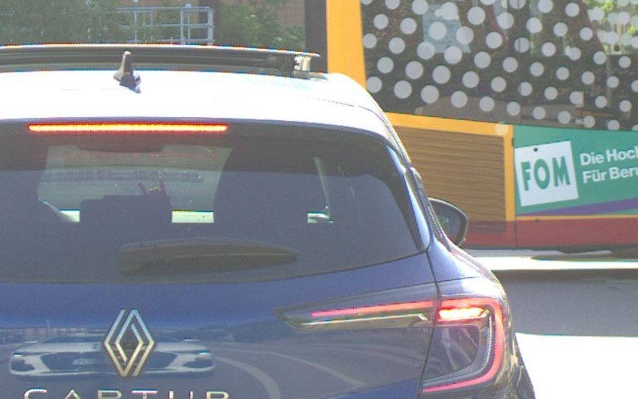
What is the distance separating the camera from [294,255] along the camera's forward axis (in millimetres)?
5052

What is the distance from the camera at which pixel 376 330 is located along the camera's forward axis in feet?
16.2

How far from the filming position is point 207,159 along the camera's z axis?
5261mm

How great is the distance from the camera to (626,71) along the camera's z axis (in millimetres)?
19402

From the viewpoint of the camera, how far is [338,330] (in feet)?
16.1

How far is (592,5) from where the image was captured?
19.4m

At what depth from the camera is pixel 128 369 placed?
480 centimetres

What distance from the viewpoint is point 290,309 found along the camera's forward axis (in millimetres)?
4961

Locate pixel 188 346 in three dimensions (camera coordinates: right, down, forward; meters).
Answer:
(-0.25, 0.28, 4.87)

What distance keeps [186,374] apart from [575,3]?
582 inches

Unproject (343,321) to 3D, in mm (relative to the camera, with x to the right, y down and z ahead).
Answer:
(45, 231, 4951)

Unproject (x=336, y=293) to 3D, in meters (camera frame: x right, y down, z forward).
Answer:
(0.03, 0.18, 4.97)

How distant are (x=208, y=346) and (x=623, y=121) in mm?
14442

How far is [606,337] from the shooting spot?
15481 millimetres
